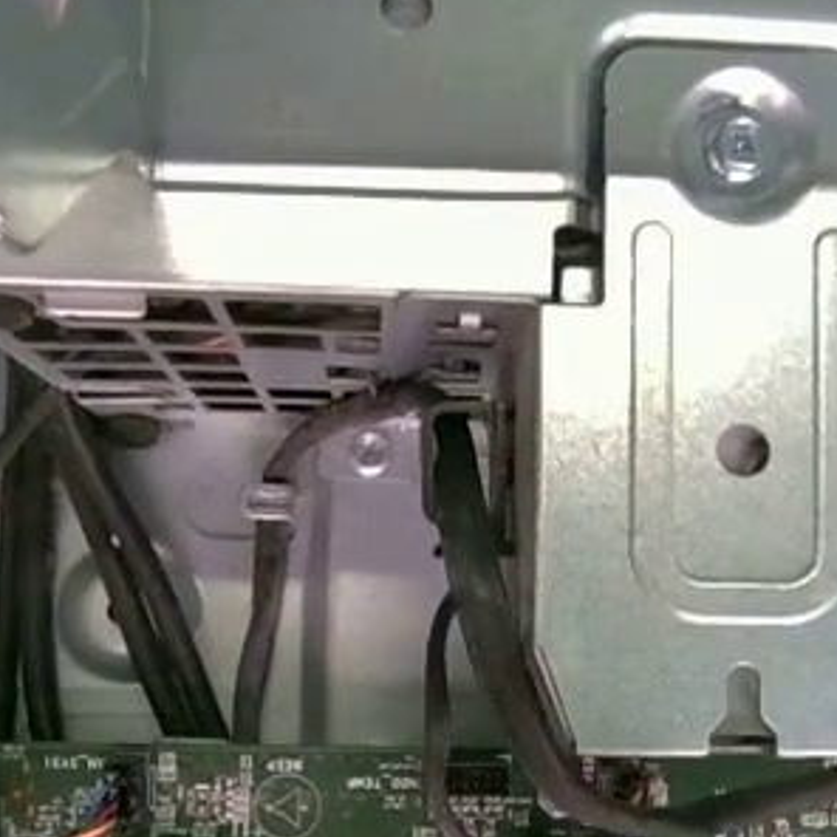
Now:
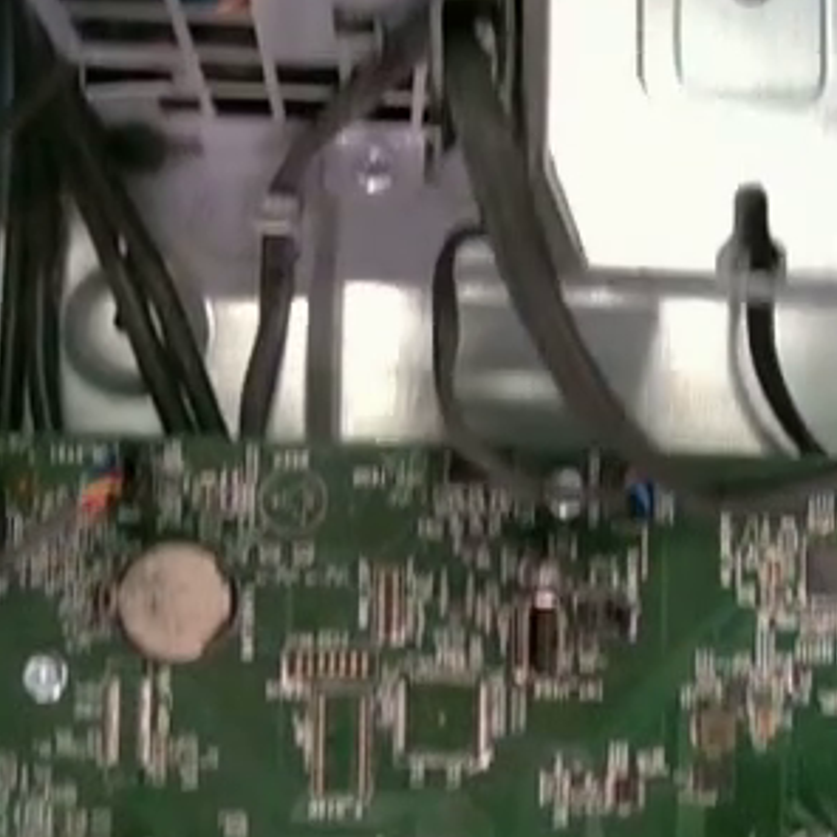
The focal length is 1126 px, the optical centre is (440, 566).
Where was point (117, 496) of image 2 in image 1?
[112, 827]
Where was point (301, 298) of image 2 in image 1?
[295, 574]
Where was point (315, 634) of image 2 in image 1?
out of view
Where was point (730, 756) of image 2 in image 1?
out of view
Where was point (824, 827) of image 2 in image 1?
out of view
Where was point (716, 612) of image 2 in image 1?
out of view
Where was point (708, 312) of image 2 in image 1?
hidden
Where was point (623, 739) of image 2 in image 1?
out of view
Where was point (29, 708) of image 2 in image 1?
out of view
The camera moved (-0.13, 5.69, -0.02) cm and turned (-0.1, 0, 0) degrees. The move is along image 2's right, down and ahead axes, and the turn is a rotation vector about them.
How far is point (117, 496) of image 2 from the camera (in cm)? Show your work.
In image 1: (112, 827)
Lens distortion: small
Corrected for the turn = (112, 827) rotated by (0.1, 0, 0) degrees = (112, 825)
Disparity in y = 825 − 496 = 329 px
Pixels from centre = 825 − 566 = 259 px
Depth = (focal length × move down − pixels from centre × move ahead) / disparity = (1126 × 5.69 − 259 × (-0.02)) / 329 = (6406.94 − (-5.18)) / 329 = 6412.12 / 329 = 19.5 cm
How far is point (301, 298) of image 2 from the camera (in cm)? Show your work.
In image 1: (295, 574)
Lens distortion: small
Corrected for the turn = (295, 574) rotated by (0.1, 0, 0) degrees = (295, 572)
Disparity in y = 572 − 298 = 274 px
Pixels from centre = 572 − 566 = 6 px
Depth = (focal length × move down − pixels from centre × move ahead) / disparity = (1126 × 5.69 − 6 × (-0.02)) / 274 = (6406.94 − (-0.12)) / 274 = 6407.06 / 274 = 23.4 cm
